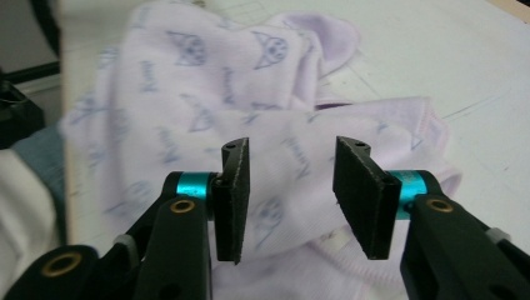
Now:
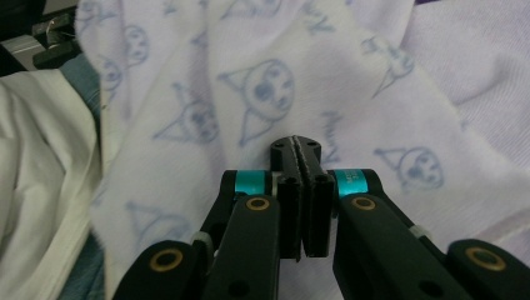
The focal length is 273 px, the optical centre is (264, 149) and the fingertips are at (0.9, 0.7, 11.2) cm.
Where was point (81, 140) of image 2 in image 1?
[38, 220]
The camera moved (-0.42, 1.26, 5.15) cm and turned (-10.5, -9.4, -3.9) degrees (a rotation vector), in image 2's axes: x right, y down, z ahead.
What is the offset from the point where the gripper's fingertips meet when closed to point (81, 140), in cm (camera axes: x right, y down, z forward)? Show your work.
Match in image 1: (38, 220)
Lens distortion: small
Corrected for the turn = (38, 220) rotated by (10.5, 9.4, 3.9) degrees = (107, 152)
Parallax in x = 107 - 81 = 26 px
Pixels from centre = 107 - 264 = -157 px
Depth = (focal length × move right - pixels from centre × move ahead) / parallax = (273 × (-0.42) - (-157) × 5.15) / 26 = (-114.66 - (-808.55)) / 26 = 693.89 / 26 = 26.7 cm
Right of the camera ≈ -18.1 cm
Down from the camera ≈ -0.9 cm
Offset = (right, down, depth) - fingertips = (-18.1, -0.9, 26.7) - (0.9, 0.7, 11.2) = (-19.0, -1.6, 15.5) cm
Would closing now pinch that exact spot? no
